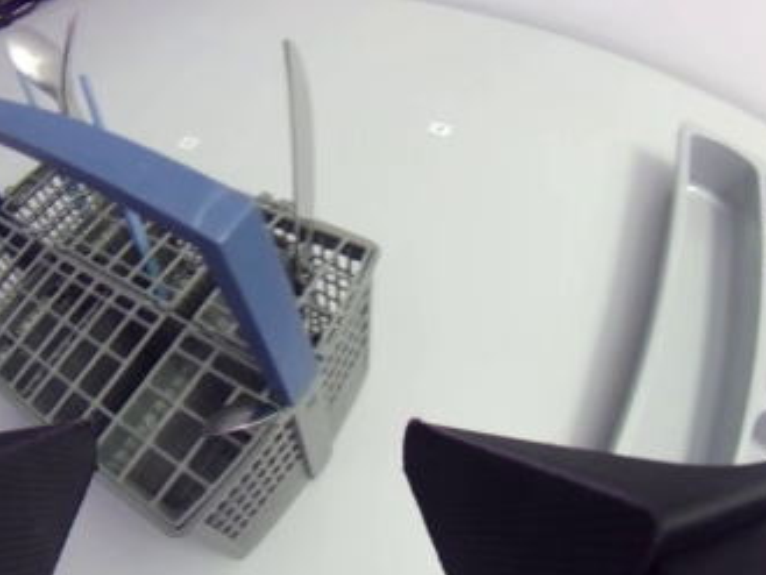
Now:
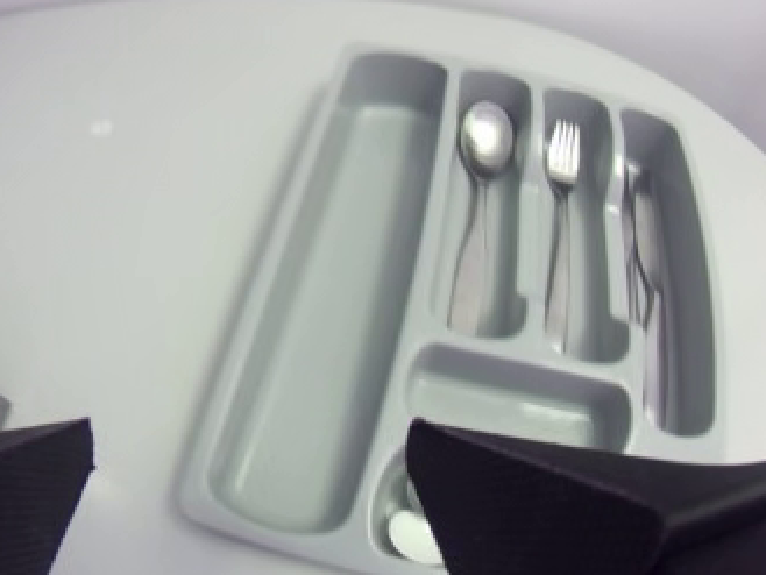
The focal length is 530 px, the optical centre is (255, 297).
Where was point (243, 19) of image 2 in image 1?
[553, 58]
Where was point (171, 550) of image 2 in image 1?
hidden
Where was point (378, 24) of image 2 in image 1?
[671, 100]
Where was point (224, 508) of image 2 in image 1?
hidden
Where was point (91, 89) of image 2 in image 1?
[415, 85]
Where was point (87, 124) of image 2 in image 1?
[420, 121]
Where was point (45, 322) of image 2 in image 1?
[407, 318]
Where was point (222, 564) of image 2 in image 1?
out of view
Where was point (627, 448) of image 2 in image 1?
out of view
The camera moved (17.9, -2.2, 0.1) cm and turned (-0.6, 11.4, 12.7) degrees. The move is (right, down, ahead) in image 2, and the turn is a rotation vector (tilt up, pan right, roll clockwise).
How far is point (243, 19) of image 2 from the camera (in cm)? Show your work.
Same point in image 1: (553, 58)
Lens distortion: too large to triangulate
Depth by eye ≈ 52.8 cm
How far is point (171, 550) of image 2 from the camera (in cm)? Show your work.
Same point in image 1: hidden, so can't triangulate
Depth by eye ≈ 26.1 cm
